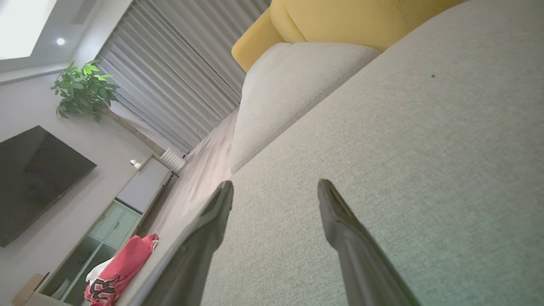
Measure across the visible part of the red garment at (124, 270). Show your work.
Real span ≈ 6.3 cm
Endpoints: (112, 259), (132, 277)
Span in pixels = sqrt((132 - 112)^2 + (277 - 259)^2) = 27 px
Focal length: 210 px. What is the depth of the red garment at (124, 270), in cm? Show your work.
Distance from the camera = focal length * real span / span in pixels = 210 * 6.3 / 27 = 49.0 cm
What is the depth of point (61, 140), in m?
2.409
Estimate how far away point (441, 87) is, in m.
0.207
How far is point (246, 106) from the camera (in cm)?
94.7
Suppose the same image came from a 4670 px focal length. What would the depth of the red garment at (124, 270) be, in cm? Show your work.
Distance from the camera = focal length * real span / span in pixels = 4670 * 6.3 / 27 = 1089.7 cm
